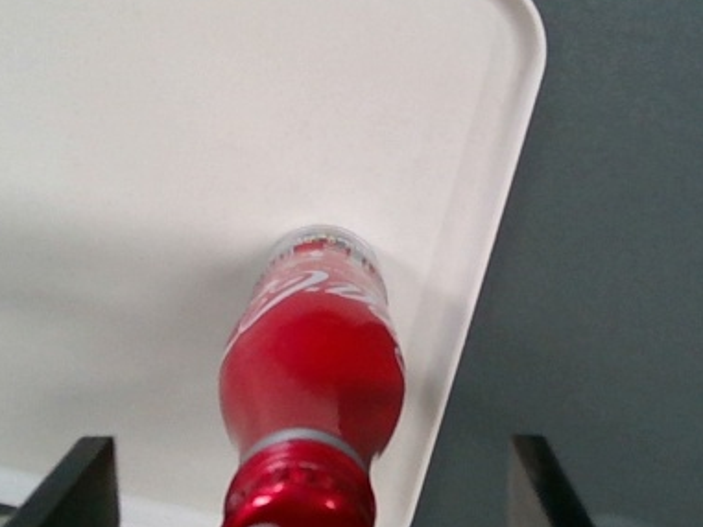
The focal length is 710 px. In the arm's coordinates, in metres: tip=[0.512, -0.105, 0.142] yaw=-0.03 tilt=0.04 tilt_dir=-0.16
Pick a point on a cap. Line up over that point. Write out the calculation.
Cap: at (297, 526)
Where the gripper would land: (305, 453)
Error right in the picture ~ -0.001 m
Error up in the picture ~ -0.004 m
Picture right, in the arm's axes = (cos(yaw), sin(yaw)) = (cos(-0.03), sin(-0.03)) = (1.000, -0.030)
Picture up, in the arm's axes = (-sin(yaw), cos(yaw)) = (0.030, 1.000)
Move = error right * picture right + error up * picture up = -0.001 * (1.000, -0.030) + (-0.004) * (0.030, 1.000) = (-0.001, -0.004) m
Goal = tip + move = (0.512, -0.105) + (-0.001, -0.004) = (0.511, -0.109) m
Length of the move = sqrt((-0.001)**2 + (-0.004)**2) = 0.004 m
Lined up before moving (within 0.02 m)? 0.004 < 0.02, so yes
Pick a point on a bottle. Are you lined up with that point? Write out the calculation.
Bottle: at (310, 378)
Where the gripper would land: (305, 453)
Error right in the picture ~ 0.001 m
Error up in the picture ~ 0.009 m
Picture right, in the arm's axes = (cos(yaw), sin(yaw)) = (cos(-0.03), sin(-0.03)) = (1.000, -0.030)
Picture up, in the arm's axes = (-sin(yaw), cos(yaw)) = (0.030, 1.000)
Move = error right * picture right + error up * picture up = 0.001 * (1.000, -0.030) + 0.009 * (0.030, 1.000) = (0.001, 0.009) m
Goal = tip + move = (0.512, -0.105) + (0.001, 0.009) = (0.513, -0.096) m
Length of the move = sqrt(0.001**2 + 0.009**2) = 0.009 m
Lined up (within 0.02 m)? 0.009 < 0.02, so yes
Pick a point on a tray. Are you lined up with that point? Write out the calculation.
Tray: at (59, 80)
Where the gripper would land: (305, 453)
Error right in the picture ~ -0.099 m
Error up in the picture ~ 0.089 m
Picture right, in the arm's axes = (cos(yaw), sin(yaw)) = (cos(-0.03), sin(-0.03)) = (1.000, -0.030)
Picture up, in the arm's axes = (-sin(yaw), cos(yaw)) = (0.030, 1.000)
Move = error right * picture right + error up * picture up = -0.099 * (1.000, -0.030) + 0.089 * (0.030, 1.000) = (-0.096, 0.092) m
Goal = tip + move = (0.512, -0.105) + (-0.096, 0.092) = (0.416, -0.013) m
Length of the move = sqrt((-0.096)**2 + 0.092**2) = 0.133 m
Lined up (within 0.02 m)? 0.133 >= 0.02, so no
